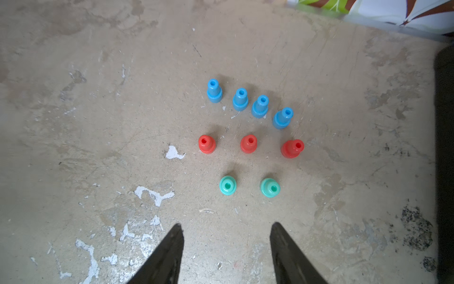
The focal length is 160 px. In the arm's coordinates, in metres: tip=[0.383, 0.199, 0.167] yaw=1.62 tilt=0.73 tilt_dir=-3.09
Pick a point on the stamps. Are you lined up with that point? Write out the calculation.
Stamps: at (248, 144)
Going straight down, the gripper lands at: (226, 205)
Offset right in the picture ≈ 0.030 m
Offset up in the picture ≈ 0.080 m
Picture right, in the arm's axes = (cos(yaw), sin(yaw)) = (cos(1.62), sin(1.62)) = (-0.049, 0.999)
Picture up, in the arm's axes = (-sin(yaw), cos(yaw)) = (-0.999, -0.049)
Move = offset right × picture right + offset up × picture up = 0.030 × (-0.049, 0.999) + 0.080 × (-0.999, -0.049) = (-0.081, 0.026) m
Target = tip + move = (0.383, 0.199) + (-0.081, 0.026) = (0.302, 0.225) m
Distance to move = √((-0.081)² + 0.026²) = 0.085 m
Lined up (within 0.02 m)? 0.085 ≥ 0.02, so no
